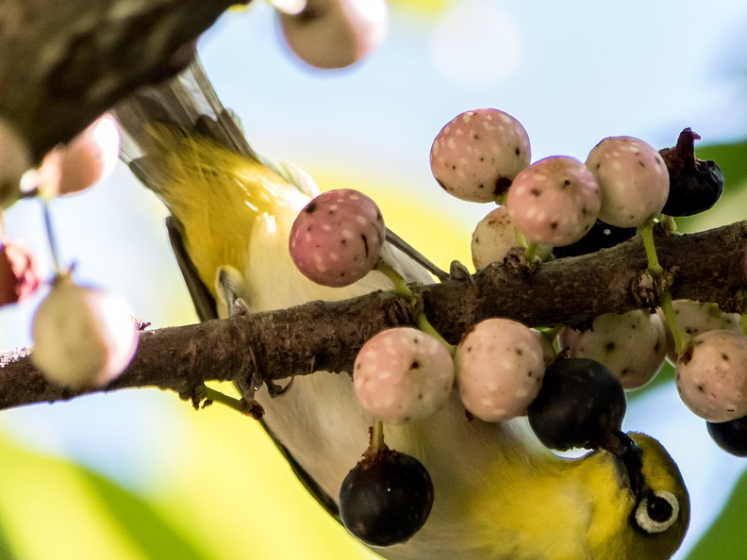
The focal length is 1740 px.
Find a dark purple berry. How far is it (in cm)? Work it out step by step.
Pixel: (386, 499)
Endpoints: (350, 532), (422, 463)
Span in the image = √((422 − 350)² + (532 − 463)²) = 100 px
Actual span ≈ 1.3 cm
Depth = focal length × actual span ÷ span in the image = 1740 × 1.3 ÷ 100 = 22.6 cm
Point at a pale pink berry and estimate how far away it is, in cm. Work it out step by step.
Pixel: (499, 370)
Endpoints: (487, 420), (510, 320)
Span in the image = √((510 − 487)² + (420 − 320)²) = 103 px
Actual span ≈ 1.2 cm
Depth = focal length × actual span ÷ span in the image = 1740 × 1.2 ÷ 103 = 20.3 cm
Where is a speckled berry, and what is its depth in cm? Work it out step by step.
Pixel: (622, 345)
Endpoints: (561, 337), (665, 350)
Span in the image = √((665 − 561)² + (350 − 337)²) = 105 px
Actual span ≈ 1.4 cm
Depth = focal length × actual span ÷ span in the image = 1740 × 1.4 ÷ 105 = 23.2 cm
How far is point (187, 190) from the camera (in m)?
0.340
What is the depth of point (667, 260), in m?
0.225
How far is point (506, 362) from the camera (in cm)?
20.9
